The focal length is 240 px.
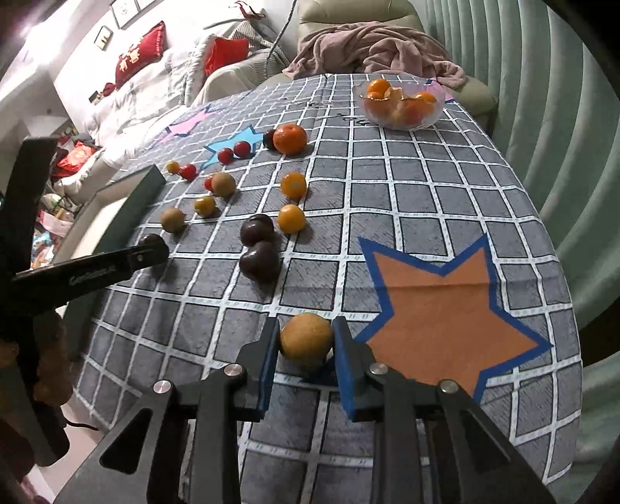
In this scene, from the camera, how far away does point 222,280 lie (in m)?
0.172

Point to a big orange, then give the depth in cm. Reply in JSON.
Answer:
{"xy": [290, 138], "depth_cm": 23.5}

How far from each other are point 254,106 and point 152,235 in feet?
1.310

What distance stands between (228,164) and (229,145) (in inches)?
2.69

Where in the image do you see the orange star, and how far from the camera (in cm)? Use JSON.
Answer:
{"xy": [446, 306], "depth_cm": 12.6}

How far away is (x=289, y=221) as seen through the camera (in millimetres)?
174

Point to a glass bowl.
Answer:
(401, 103)

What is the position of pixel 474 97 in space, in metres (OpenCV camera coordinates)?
(0.594, -0.588, 0.513)

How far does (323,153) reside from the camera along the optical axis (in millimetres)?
241

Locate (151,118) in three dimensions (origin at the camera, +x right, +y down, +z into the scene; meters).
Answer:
(-1.242, -1.191, 1.364)

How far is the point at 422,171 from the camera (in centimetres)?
20.0

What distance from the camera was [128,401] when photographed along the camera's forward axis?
0.125 metres

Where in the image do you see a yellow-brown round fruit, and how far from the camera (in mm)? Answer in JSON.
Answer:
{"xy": [307, 340], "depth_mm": 101}

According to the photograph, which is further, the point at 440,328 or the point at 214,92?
the point at 214,92

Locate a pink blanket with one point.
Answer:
(372, 50)

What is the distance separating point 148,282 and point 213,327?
9.6cm

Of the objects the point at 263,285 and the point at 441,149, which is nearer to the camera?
the point at 263,285

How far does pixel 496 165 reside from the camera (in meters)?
0.183

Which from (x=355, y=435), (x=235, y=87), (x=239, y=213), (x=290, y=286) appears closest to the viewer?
(x=355, y=435)

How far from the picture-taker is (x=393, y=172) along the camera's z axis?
0.671ft

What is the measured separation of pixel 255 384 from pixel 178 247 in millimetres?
179

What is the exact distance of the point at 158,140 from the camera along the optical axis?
18.79 inches
